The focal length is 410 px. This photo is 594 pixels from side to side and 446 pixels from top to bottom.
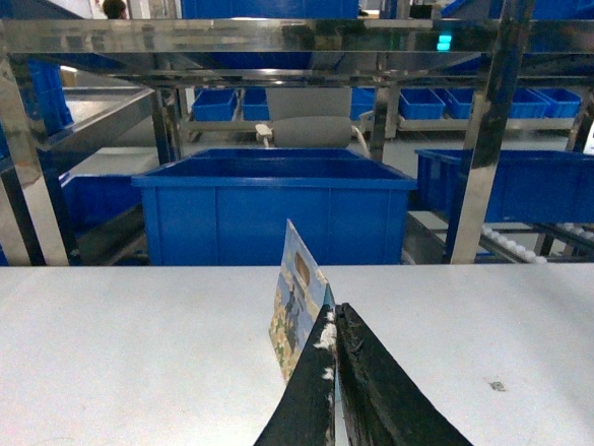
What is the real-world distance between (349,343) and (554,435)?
1.371 ft

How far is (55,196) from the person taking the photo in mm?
622

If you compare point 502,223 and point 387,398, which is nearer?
point 387,398

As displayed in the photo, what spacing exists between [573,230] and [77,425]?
1.126 m

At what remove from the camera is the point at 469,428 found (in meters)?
0.389

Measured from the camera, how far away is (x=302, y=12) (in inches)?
29.42

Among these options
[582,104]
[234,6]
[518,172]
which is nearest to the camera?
[234,6]

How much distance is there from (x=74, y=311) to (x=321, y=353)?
1.869 feet

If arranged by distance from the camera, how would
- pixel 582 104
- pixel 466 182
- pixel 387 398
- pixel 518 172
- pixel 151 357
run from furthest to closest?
pixel 582 104
pixel 518 172
pixel 466 182
pixel 151 357
pixel 387 398

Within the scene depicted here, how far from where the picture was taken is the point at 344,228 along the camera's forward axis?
698mm

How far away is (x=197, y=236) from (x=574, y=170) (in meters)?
0.958

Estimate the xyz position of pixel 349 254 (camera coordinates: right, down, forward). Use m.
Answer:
(0.092, 0.054, 0.714)

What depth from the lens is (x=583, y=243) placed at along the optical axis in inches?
38.63

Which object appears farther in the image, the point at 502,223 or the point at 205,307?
the point at 502,223

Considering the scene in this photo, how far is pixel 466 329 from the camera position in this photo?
0.516 meters

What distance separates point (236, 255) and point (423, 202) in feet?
2.637

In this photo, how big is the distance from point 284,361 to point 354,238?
30.8cm

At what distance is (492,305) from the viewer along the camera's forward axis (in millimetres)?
560

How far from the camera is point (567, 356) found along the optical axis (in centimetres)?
47.3

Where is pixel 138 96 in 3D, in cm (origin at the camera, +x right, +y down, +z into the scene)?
(-43.3, -34.9, 112.4)

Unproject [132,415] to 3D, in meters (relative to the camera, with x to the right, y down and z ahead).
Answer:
(-0.162, 0.189, 0.400)

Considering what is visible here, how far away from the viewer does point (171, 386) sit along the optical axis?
43.3 centimetres
